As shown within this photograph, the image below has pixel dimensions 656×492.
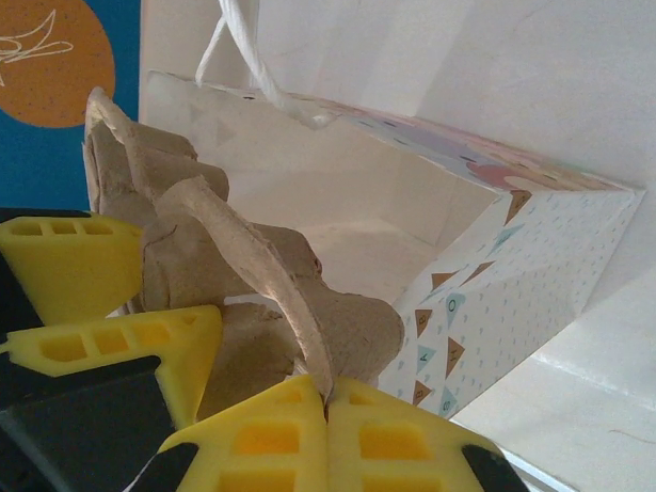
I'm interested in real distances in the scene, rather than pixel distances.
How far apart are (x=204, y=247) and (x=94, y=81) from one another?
490 mm

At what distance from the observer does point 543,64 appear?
0.337 m

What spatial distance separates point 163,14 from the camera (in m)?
0.551

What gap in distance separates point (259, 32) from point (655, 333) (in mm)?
554

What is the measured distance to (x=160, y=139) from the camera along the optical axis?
0.558 ft

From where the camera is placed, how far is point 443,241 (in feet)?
1.357

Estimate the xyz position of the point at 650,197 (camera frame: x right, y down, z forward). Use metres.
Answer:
(0.230, -0.034, 0.299)

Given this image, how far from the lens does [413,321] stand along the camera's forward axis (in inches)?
5.53

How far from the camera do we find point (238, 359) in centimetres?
14.9

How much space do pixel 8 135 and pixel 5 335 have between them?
0.475m

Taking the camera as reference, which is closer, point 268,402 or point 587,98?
point 268,402

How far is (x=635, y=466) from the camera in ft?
1.051

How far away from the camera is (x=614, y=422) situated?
0.326 m

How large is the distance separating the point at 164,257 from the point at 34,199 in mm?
466

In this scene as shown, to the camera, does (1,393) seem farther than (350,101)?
No

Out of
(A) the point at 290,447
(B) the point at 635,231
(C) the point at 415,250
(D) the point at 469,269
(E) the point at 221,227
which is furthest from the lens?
(C) the point at 415,250

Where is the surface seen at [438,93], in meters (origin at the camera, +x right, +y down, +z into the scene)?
(0.106, -0.146, 0.402)

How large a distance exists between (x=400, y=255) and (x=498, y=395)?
6.26 inches

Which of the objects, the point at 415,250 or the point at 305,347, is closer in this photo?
the point at 305,347

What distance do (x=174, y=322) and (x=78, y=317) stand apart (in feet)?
0.219

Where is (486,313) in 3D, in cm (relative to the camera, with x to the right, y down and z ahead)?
(7.0, 3.0, 18.5)

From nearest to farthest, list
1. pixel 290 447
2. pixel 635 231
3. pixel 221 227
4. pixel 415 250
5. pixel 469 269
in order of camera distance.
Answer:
1. pixel 290 447
2. pixel 221 227
3. pixel 469 269
4. pixel 635 231
5. pixel 415 250

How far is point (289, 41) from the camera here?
533 millimetres
